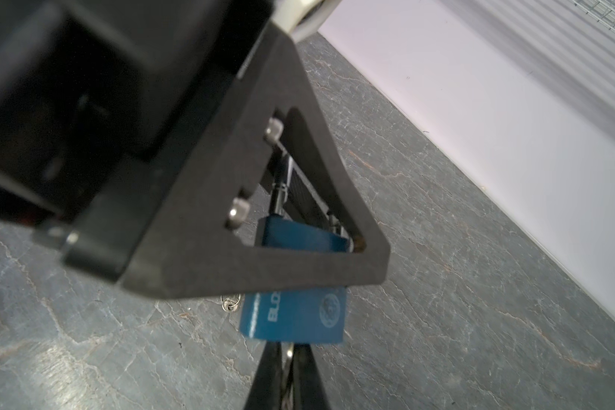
How far away is the rectangular blue padlock from the hand's fingertips? (in cm) Round it. Spell it out.

Three centimetres.

